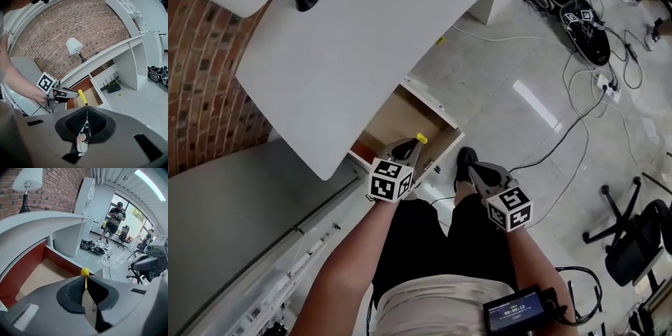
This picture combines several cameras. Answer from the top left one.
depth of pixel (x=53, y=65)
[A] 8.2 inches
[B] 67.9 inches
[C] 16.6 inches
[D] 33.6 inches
D

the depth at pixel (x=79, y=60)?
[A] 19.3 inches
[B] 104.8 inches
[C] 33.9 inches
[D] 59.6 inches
C

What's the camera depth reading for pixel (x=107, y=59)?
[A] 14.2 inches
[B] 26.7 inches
A

